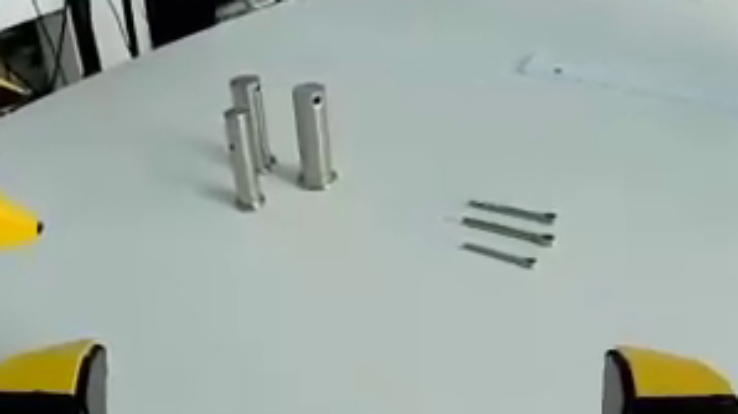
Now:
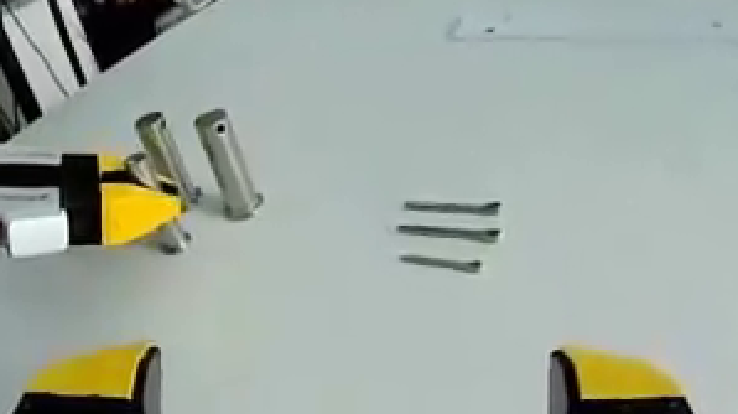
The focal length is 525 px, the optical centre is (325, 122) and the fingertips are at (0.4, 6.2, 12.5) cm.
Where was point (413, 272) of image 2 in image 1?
[473, 260]
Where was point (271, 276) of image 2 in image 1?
[341, 243]
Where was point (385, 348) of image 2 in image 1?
[443, 319]
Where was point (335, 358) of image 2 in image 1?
[397, 321]
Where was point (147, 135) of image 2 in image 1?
[241, 94]
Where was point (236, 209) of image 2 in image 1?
[310, 180]
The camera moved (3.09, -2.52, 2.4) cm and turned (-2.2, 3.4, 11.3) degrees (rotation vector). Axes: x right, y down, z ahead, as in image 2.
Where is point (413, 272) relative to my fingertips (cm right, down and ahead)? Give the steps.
In image 1: (473, 260)
Lens distortion: small
Corrected for the turn = (473, 260) rotated by (2.2, -3.4, -11.3) degrees = (460, 209)
Disparity in y = 209 - 272 = -63 px
Pixels from centre = 209 - 122 = 87 px
Depth = (focal length × move down - pixels from centre × move ahead) / disparity = (525 × (-2.52) - 87 × 2.4) / (-63) = (-1323 - 208.8) / (-63) = -1531.8 / (-63) = 24.3 cm
Right of the camera ≈ 4.2 cm
Down from the camera ≈ 7.3 cm
Offset = (right, down, depth) - fingertips = (4.2, 7.3, 24.3) - (0.4, 6.2, 12.5) = (3.8, 1.1, 11.8) cm
Between the fingers? no
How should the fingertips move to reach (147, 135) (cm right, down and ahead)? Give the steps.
In image 1: (241, 94)
Lens distortion: too large to triangulate
Depth ≈ 30.2 cm
Right of the camera ≈ -10.7 cm
Down from the camera ≈ 0.8 cm
Offset = (right, down, depth) - fingertips = (-10.7, 0.8, 30.2) - (0.4, 6.2, 12.5) = (-11.1, -5.4, 17.7) cm
Between the fingers? no
